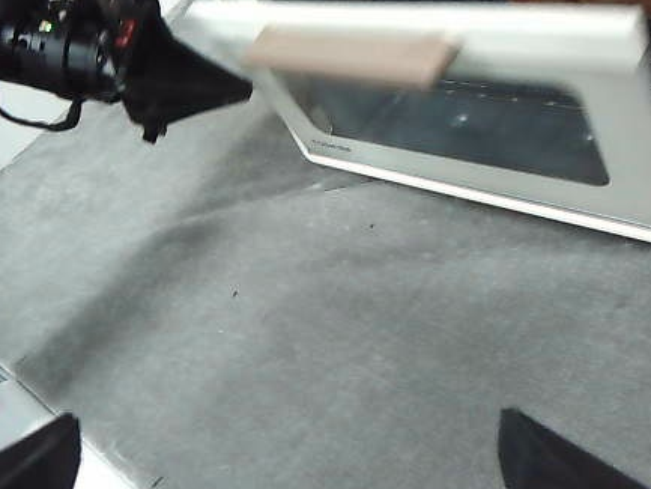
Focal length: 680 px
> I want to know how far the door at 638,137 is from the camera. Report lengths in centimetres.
It's 34.7 centimetres away.
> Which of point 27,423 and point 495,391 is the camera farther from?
Farther: point 27,423
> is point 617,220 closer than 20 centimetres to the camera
no
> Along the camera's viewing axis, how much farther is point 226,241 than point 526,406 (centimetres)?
Around 20.1 centimetres deeper.
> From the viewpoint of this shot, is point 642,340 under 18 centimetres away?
no
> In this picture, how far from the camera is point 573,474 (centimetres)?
Maybe 9.6 centimetres.
